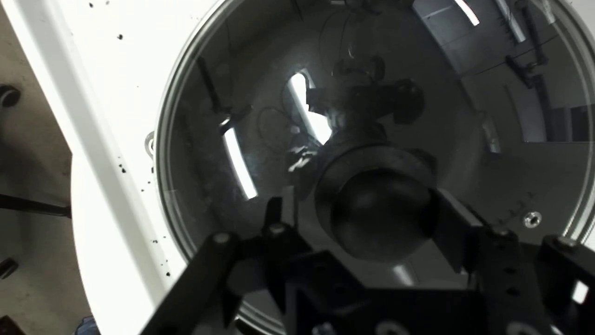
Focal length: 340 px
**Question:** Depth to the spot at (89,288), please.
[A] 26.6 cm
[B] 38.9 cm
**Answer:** B

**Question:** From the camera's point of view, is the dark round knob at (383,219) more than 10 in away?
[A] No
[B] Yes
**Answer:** A

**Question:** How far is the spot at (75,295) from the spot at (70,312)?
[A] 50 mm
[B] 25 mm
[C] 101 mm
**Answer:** C

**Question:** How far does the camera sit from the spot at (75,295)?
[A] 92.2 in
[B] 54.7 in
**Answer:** B

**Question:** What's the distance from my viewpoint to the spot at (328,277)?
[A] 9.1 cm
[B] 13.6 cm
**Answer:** A

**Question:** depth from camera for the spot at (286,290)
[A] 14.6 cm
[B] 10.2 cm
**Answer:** B

